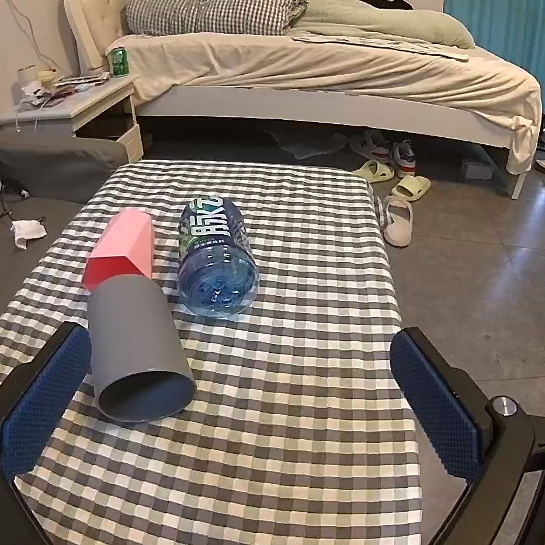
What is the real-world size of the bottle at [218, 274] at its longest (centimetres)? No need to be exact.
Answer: about 12 cm
